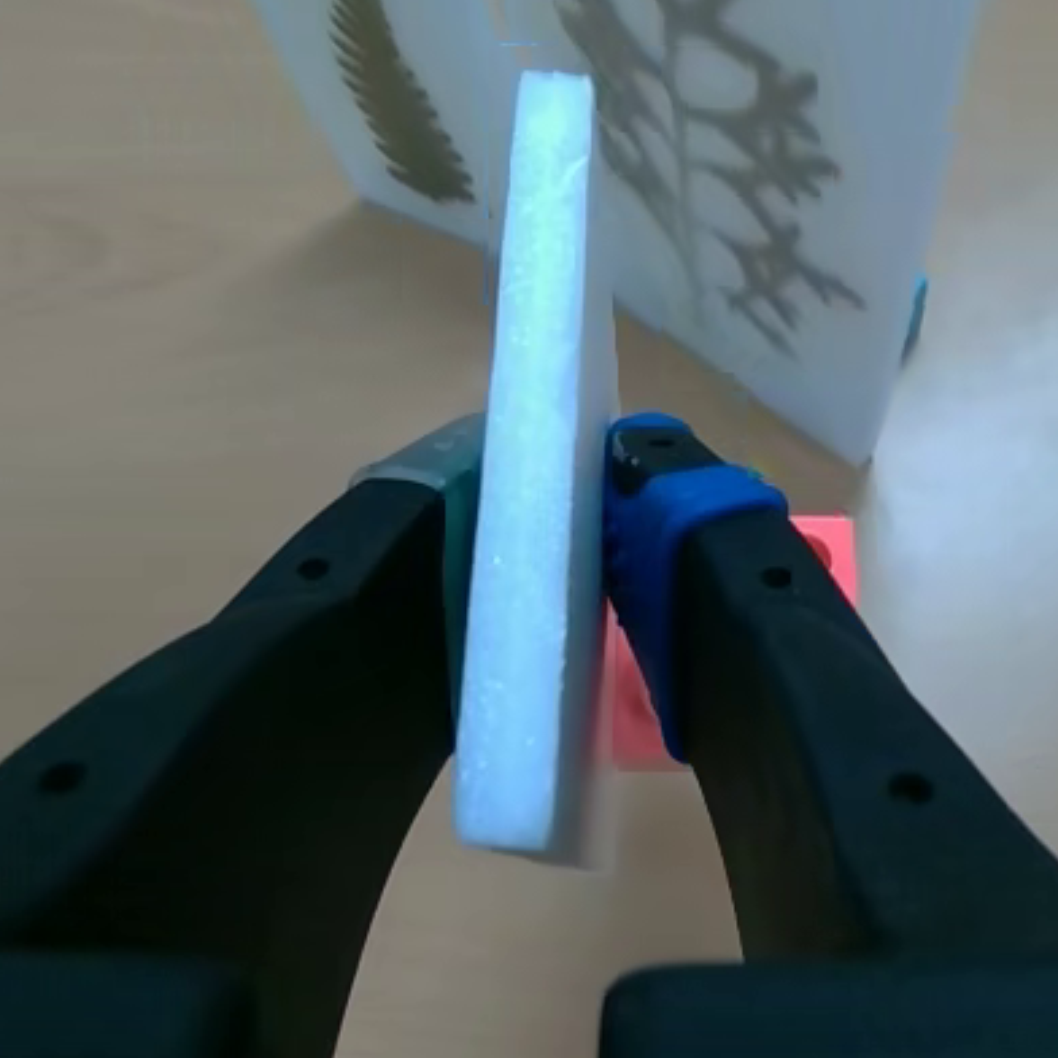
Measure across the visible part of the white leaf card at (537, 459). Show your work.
Real span ≈ 7.0 cm
Edges: (530, 853), (545, 73)
Apparent span = sqrt((545 - 530)^2 + (853 - 73)^2) = 780 px
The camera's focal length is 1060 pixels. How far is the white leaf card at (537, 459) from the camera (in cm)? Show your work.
Depth = focal length * real span / apparent span = 1060 * 7.0 / 780 = 9.5 cm
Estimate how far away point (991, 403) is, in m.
0.235
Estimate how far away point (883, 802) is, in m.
0.063
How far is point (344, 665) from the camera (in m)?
0.085
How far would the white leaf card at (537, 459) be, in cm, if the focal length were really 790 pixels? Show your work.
Depth = focal length * real span / apparent span = 790 * 7.0 / 780 = 7.1 cm
